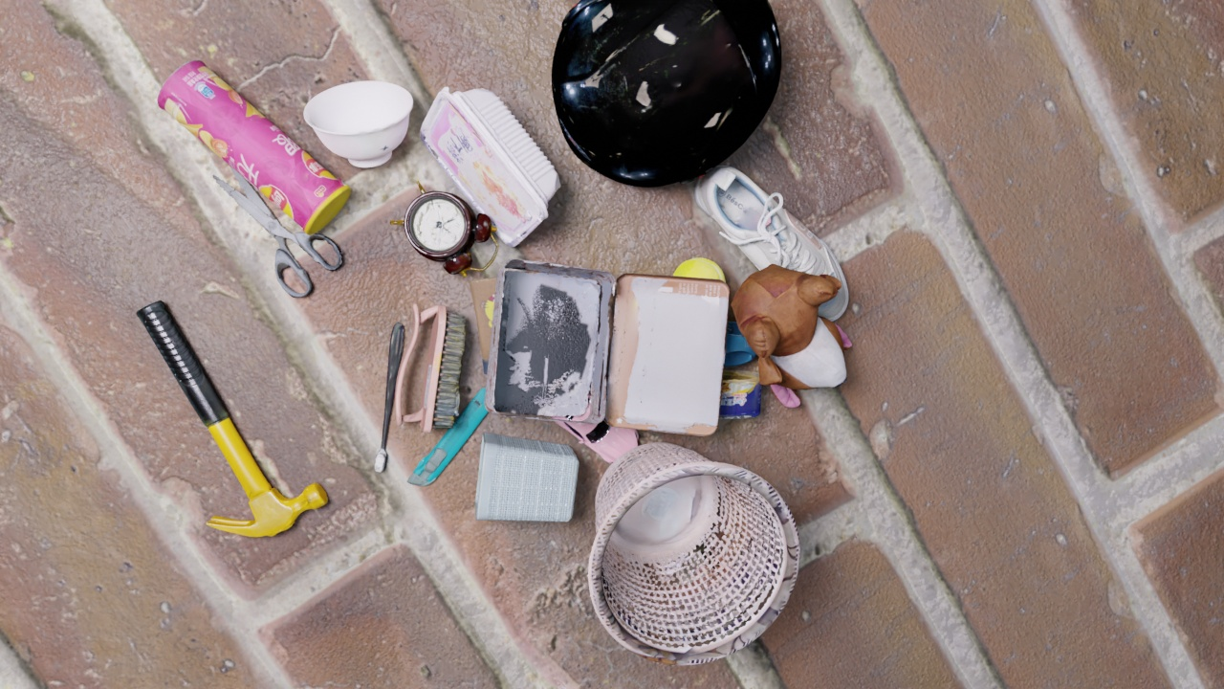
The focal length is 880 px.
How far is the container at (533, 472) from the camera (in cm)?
103.1
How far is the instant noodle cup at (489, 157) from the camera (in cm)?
98.4
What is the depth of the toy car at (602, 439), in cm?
105.9
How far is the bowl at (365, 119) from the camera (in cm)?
98.4
